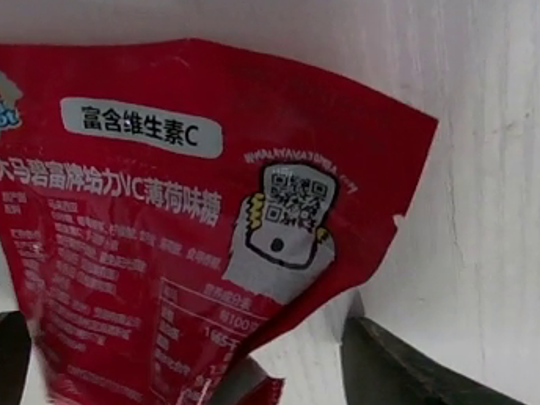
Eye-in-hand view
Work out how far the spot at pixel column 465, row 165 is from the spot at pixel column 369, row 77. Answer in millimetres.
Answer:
It comes to 26mm.
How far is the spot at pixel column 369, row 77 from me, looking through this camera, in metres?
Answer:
Somewhere near 0.113m.
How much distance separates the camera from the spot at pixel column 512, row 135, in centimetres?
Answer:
Around 11.8cm.
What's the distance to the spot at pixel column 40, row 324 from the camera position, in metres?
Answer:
The spot at pixel column 40, row 324 sits about 0.133m away.
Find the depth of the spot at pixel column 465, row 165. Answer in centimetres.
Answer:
That's 12.2cm.
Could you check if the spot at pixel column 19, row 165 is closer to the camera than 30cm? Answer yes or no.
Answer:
Yes.
